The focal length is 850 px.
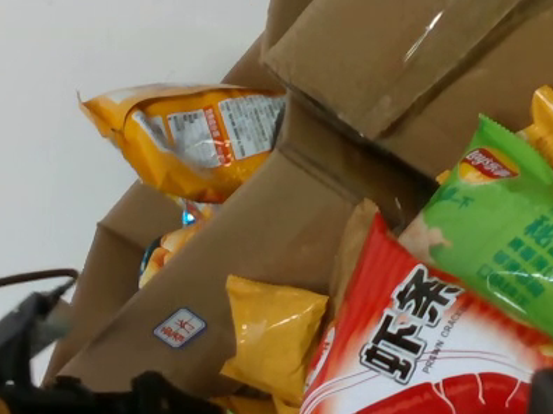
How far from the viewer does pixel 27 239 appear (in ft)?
2.670

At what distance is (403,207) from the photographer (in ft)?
1.775

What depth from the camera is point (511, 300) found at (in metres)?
0.425

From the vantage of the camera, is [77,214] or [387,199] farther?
[77,214]

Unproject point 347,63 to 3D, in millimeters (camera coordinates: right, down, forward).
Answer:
(41, -82, 484)

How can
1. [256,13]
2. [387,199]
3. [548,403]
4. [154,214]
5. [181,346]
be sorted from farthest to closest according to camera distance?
[154,214], [256,13], [181,346], [387,199], [548,403]

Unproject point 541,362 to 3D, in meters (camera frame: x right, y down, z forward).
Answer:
(0.107, 0.063, 0.350)

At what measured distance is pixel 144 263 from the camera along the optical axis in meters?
0.795

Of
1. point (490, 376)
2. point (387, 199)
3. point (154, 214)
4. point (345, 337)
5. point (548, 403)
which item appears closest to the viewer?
point (548, 403)

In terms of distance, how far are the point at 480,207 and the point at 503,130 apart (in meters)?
0.063

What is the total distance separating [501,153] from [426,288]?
128 mm

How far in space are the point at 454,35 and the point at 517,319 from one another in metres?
0.171

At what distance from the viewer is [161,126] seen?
55.9 centimetres

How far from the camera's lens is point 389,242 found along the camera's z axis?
0.420m

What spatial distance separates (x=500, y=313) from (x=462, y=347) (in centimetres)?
2.5

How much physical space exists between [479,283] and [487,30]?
138 millimetres

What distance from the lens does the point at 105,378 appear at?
1.991 feet

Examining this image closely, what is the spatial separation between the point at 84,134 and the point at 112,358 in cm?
23.3

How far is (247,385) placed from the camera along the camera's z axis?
613 millimetres

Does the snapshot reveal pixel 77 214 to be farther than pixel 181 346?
Yes

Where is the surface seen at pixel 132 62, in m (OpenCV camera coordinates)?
(-0.120, -0.121, 0.703)

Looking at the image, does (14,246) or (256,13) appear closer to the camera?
(256,13)

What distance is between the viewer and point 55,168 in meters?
0.764
